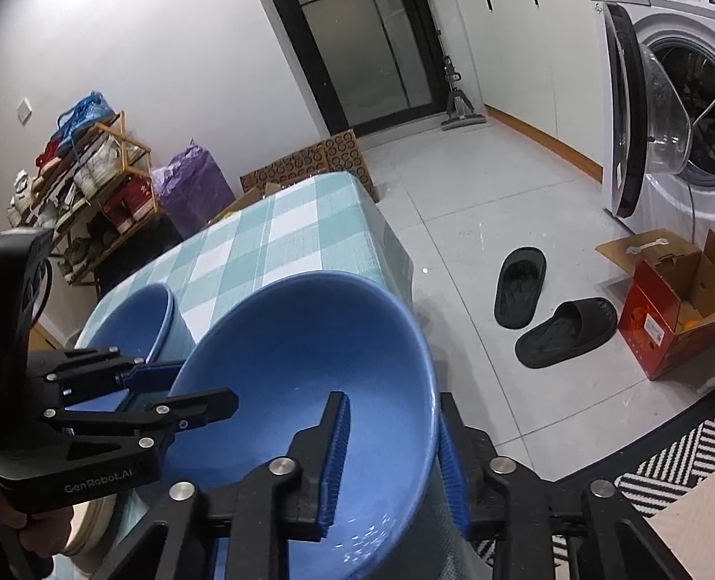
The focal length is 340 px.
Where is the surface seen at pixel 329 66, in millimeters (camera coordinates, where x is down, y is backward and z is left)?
(-1391, -1766, 207)

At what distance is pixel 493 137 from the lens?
1.700 m

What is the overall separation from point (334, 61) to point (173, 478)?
221.0 centimetres

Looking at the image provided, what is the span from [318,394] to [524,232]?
107.9 cm

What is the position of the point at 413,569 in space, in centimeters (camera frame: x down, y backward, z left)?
(16.1, -14.4, -2.8)

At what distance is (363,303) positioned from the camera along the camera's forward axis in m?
0.161

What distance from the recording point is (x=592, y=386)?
61.1 centimetres

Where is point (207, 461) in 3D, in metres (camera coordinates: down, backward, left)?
(0.099, -0.168, 0.092)

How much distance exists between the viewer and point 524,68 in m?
1.245

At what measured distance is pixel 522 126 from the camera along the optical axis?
5.227 ft

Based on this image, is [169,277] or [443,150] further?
[443,150]

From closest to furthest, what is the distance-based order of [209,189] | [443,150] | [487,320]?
[487,320] < [209,189] < [443,150]

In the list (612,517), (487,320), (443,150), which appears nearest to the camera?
(612,517)

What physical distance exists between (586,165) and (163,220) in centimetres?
191.4

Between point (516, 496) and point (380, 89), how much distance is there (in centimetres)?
229.5

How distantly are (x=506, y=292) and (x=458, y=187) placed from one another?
0.707 meters

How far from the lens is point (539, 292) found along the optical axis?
0.854 m

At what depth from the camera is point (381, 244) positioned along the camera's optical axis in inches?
17.61

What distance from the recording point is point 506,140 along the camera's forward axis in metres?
1.632

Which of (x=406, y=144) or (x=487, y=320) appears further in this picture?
(x=406, y=144)

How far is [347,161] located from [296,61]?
33.02 inches

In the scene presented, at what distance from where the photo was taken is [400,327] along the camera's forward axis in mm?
141

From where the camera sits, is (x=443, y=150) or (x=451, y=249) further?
(x=443, y=150)
